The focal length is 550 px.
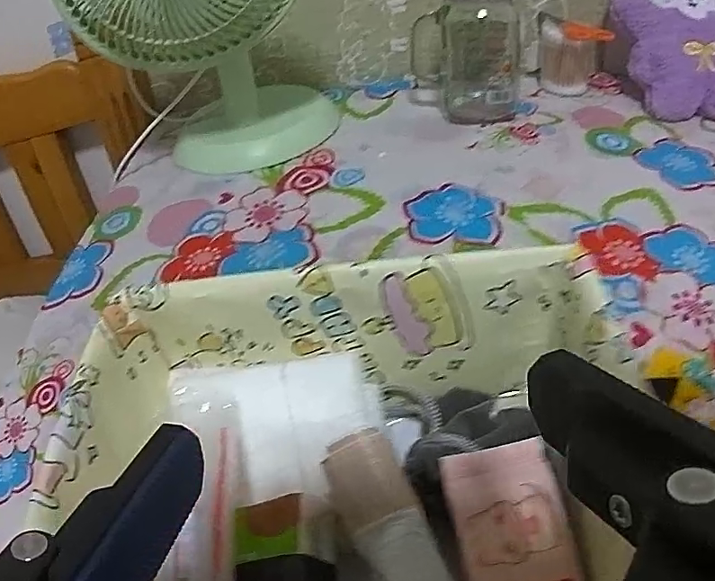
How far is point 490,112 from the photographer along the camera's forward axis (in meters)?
0.496

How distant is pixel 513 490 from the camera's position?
184mm

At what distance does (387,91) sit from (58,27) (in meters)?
0.418

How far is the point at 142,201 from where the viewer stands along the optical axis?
478mm

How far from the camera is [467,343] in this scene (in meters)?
0.225

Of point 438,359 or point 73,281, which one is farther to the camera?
point 73,281

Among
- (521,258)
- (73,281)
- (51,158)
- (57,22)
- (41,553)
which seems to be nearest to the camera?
(41,553)

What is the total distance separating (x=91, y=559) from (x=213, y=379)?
149mm

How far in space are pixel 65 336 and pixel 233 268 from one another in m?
0.133

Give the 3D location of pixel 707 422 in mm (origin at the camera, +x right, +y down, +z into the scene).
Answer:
(157, 62, 210)

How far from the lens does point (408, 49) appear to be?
59.7 cm

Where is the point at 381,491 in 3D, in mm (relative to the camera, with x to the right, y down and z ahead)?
(7, 72, 190)

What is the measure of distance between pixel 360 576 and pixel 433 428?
0.069 metres

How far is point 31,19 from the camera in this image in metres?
0.540

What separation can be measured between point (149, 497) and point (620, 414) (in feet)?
0.274

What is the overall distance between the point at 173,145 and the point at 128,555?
537mm

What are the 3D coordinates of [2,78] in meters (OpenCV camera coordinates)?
(-0.467, -0.261, 0.568)

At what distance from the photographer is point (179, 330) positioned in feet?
0.734

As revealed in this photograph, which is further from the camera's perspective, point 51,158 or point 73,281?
point 51,158

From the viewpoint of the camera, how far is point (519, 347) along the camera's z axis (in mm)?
227

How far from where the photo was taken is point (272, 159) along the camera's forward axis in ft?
1.607

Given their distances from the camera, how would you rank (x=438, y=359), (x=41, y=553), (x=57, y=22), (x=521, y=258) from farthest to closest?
1. (x=57, y=22)
2. (x=438, y=359)
3. (x=521, y=258)
4. (x=41, y=553)
